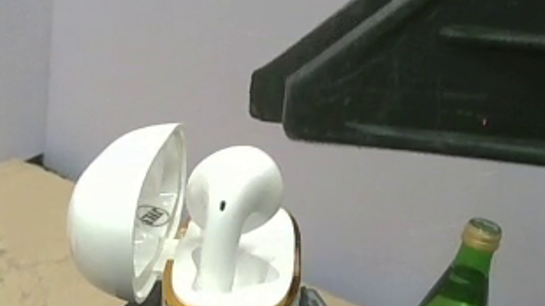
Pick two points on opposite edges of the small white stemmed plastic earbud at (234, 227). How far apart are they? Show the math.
True size ~ 2.2 cm
Opposite edges: (234, 146), (234, 278)
Size in the image = 278 - 146 = 132 px
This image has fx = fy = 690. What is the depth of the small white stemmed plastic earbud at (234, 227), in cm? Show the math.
Distance = focal length * true size / size in the image = 690 * 2.2 / 132 = 11.5 cm
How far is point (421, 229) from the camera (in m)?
0.72
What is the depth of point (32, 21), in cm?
85.5
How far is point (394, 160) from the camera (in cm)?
71.3
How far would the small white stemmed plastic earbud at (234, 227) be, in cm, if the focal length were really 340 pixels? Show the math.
Distance = focal length * true size / size in the image = 340 * 2.2 / 132 = 5.7 cm
